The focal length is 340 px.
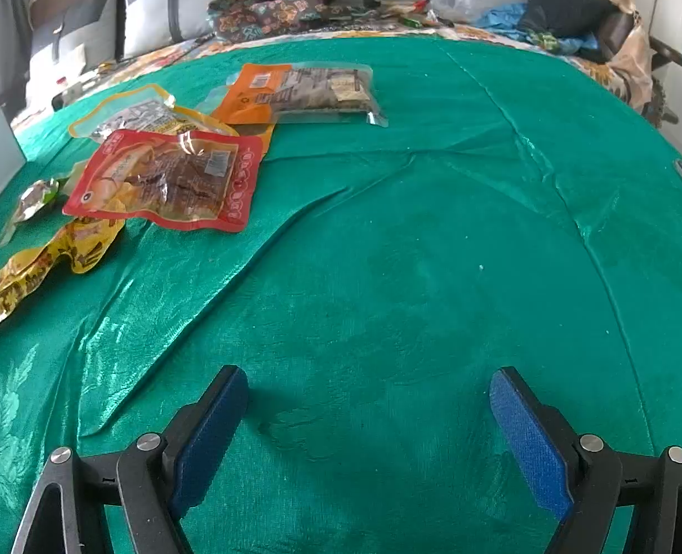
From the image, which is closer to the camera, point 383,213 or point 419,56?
point 383,213

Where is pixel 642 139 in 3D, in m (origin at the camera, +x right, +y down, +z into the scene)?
(0.313, -0.148, 0.234)

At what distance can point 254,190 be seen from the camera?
19.3 centimetres

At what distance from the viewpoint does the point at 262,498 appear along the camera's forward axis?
3.79 inches

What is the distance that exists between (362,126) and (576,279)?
0.175 meters

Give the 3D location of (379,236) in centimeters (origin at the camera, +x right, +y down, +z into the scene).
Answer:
(1.8, -1.9, 16.4)

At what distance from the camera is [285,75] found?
26.0 cm

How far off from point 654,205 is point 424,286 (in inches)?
8.10

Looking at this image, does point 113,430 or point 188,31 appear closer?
point 113,430

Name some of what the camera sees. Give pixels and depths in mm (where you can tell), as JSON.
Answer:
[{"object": "patterned blanket", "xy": [269, 11], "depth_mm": 754}, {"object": "red packet", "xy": [168, 181], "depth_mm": 176}, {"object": "orange packet", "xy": [302, 92], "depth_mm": 239}, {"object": "yellow-edged packet", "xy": [141, 116], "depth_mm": 215}, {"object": "yellow packet", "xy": [46, 266]}]

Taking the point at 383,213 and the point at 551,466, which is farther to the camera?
the point at 383,213

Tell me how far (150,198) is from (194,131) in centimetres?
6.0

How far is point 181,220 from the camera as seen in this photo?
0.170 m

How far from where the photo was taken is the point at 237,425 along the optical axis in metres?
0.104

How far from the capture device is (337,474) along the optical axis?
0.101 m

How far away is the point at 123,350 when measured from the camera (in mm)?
133

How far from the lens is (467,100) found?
0.858 ft

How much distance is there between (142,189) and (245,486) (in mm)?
163
